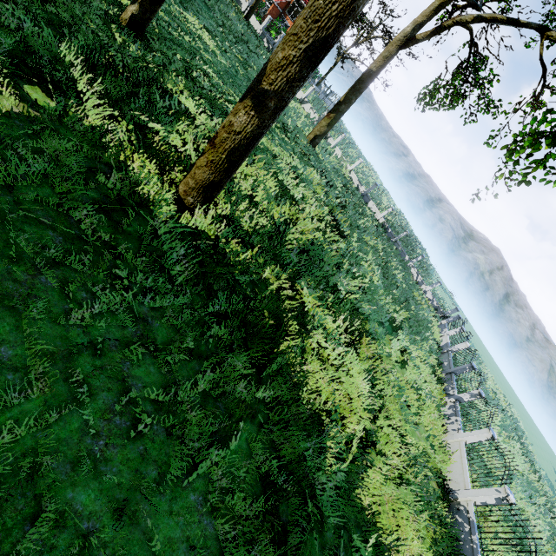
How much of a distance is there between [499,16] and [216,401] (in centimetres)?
2578

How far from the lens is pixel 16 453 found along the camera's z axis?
3.36 metres

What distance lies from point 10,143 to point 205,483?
7.05m

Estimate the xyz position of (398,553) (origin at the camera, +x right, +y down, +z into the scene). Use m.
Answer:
(3.23, 7.41, 7.47)

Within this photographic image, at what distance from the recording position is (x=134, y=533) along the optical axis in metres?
3.79

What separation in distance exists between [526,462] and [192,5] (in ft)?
146

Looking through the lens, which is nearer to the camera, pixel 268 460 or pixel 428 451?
pixel 268 460

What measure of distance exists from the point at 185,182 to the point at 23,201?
3.45 metres

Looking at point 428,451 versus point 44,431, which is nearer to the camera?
point 44,431

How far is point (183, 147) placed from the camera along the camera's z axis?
9211mm

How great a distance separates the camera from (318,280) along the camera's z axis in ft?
38.2

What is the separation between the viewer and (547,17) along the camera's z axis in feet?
94.9

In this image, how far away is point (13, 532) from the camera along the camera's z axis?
3.07m

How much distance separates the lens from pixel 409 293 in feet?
80.5

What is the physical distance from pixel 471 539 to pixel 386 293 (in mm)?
11974

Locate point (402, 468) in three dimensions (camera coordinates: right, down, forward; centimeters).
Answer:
(398, 609, 888)

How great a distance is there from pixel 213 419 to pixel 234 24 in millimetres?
32312

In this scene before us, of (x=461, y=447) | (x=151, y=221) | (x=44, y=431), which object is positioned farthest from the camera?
(x=461, y=447)

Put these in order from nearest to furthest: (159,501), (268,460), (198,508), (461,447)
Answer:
1. (159,501)
2. (198,508)
3. (268,460)
4. (461,447)

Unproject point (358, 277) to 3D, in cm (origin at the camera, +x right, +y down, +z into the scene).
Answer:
(453, -2, 1567)

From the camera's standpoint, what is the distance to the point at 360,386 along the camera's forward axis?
390 inches

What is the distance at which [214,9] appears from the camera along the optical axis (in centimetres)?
2202

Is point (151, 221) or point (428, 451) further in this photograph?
point (428, 451)
